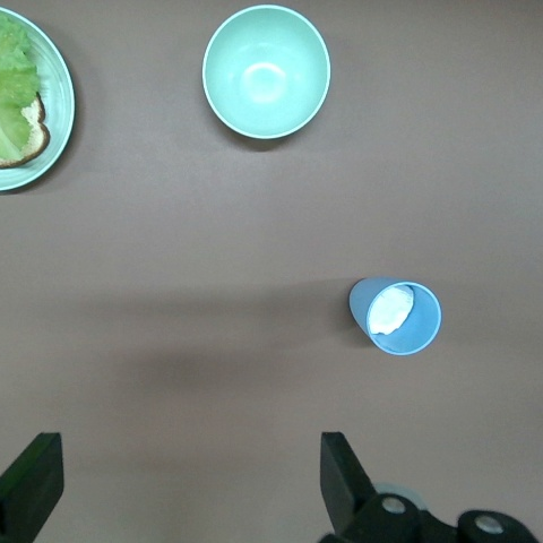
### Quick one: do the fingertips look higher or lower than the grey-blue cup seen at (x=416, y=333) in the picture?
Lower

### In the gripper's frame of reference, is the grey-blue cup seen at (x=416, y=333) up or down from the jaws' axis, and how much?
29 mm down

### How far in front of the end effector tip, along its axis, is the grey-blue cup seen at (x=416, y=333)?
322 mm

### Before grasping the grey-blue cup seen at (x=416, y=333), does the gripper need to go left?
No

